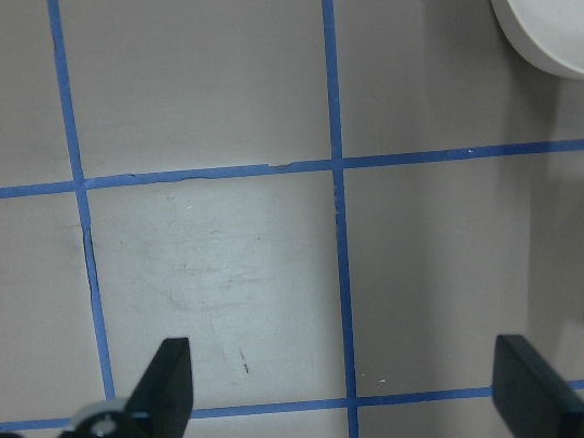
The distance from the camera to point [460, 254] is 476 millimeters.
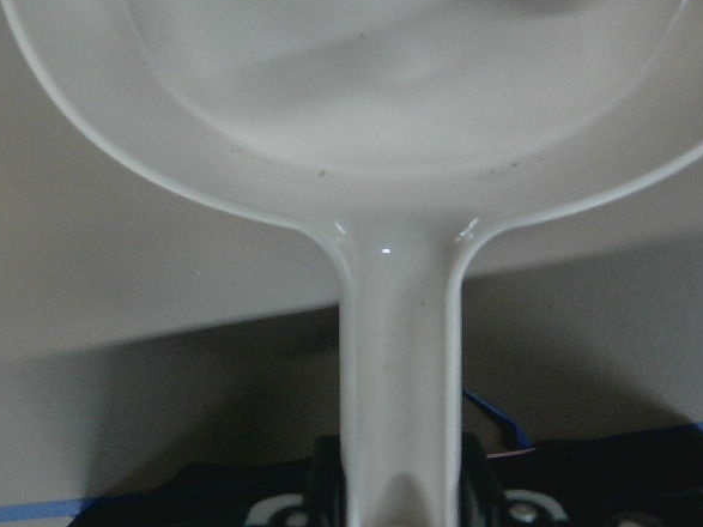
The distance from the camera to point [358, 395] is 138 millimeters.
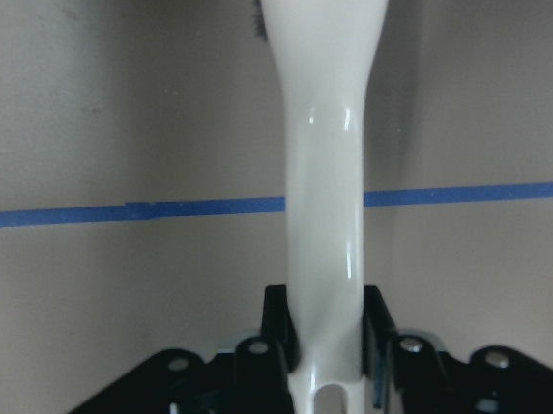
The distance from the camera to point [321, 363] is 140 millimeters.
